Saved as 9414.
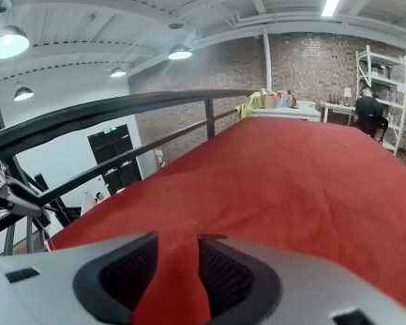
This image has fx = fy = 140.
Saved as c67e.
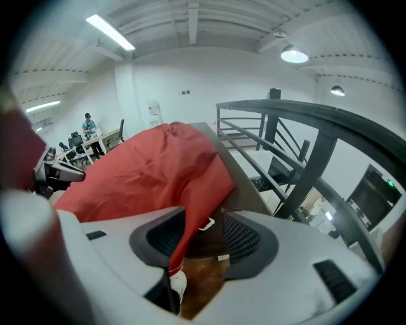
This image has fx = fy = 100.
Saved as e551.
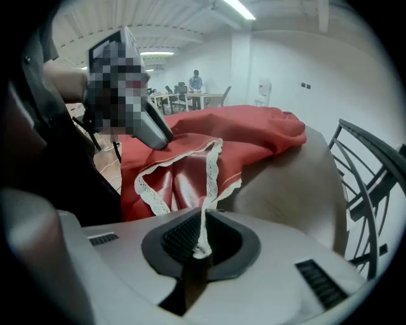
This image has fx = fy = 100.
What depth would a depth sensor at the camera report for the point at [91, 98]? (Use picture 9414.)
about 13.0 feet
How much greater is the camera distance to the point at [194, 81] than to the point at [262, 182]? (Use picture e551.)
about 9.1 feet
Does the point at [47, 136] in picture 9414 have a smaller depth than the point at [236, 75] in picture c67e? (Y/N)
Y
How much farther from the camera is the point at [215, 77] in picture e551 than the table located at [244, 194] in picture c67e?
8.0 feet
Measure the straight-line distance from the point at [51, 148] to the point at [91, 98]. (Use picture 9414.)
about 7.5 feet
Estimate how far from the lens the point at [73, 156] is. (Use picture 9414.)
about 12.0 feet
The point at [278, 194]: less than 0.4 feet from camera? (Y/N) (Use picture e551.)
N
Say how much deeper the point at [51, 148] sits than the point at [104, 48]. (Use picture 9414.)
about 1.3 feet
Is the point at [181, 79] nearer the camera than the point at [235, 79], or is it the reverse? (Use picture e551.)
the point at [235, 79]
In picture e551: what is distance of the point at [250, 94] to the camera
about 7.1 feet
